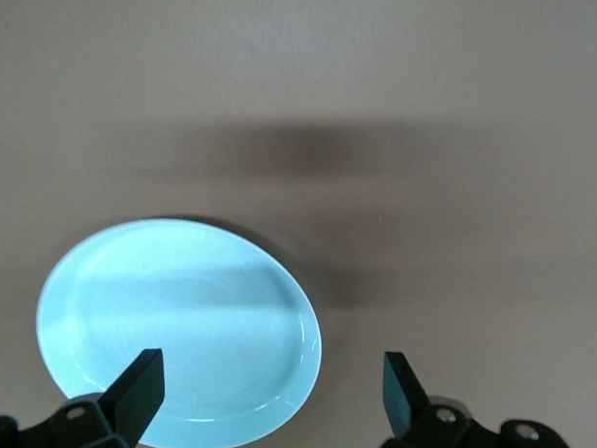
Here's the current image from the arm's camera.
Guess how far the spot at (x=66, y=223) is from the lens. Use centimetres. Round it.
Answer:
24
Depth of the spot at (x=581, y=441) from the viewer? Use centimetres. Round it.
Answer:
30
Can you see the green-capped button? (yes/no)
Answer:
No
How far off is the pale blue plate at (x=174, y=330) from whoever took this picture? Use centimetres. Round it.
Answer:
27
